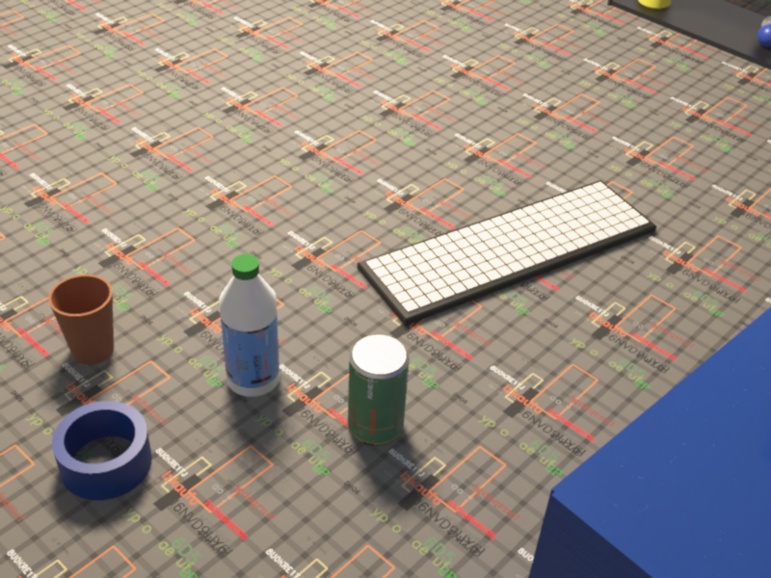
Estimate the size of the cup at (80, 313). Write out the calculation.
True size ≈ 10.9 cm
Endpoints: (79, 274), (82, 363)
Apparent size = √((82 - 79)² + (363 - 274)²) = 89 px
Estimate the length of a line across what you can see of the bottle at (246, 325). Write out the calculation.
True size ≈ 6.3 cm
Endpoints: (221, 327), (277, 323)
Apparent size = √((277 - 221)² + (327 - 323)²) = 56 px
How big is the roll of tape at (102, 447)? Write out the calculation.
True size ≈ 11.0 cm
Endpoints: (89, 403), (116, 496)
Apparent size = √((116 - 89)² + (496 - 403)²) = 97 px
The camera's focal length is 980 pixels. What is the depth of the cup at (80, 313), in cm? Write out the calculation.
Distance = focal length · true size / apparent size = 980 · 10.9 / 89 = 120.0 cm
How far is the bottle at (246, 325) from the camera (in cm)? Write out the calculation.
Distance = focal length · true size / apparent size = 980 · 6.3 / 56 = 110.2 cm
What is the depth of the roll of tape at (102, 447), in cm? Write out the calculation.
Distance = focal length · true size / apparent size = 980 · 11.0 / 97 = 111.1 cm
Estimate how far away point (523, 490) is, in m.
1.089
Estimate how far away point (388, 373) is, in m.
1.047
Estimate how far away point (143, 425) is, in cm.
107.4
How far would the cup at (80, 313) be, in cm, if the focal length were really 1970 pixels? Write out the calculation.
Distance = focal length · true size / apparent size = 1970 · 10.9 / 89 = 241.3 cm
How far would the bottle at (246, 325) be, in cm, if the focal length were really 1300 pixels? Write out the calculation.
Distance = focal length · true size / apparent size = 1300 · 6.3 / 56 = 146.2 cm
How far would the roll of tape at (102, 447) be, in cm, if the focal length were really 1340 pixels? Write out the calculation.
Distance = focal length · true size / apparent size = 1340 · 11.0 / 97 = 152.0 cm
